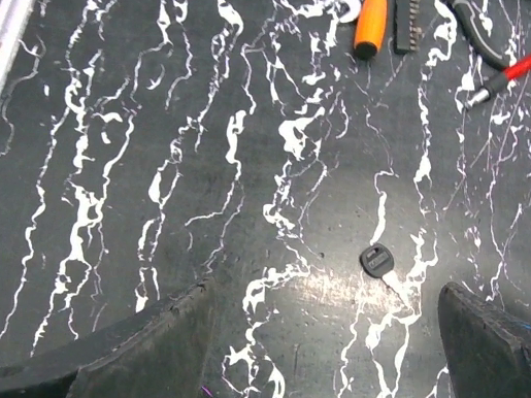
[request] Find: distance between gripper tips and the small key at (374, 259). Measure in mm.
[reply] approx 245 mm
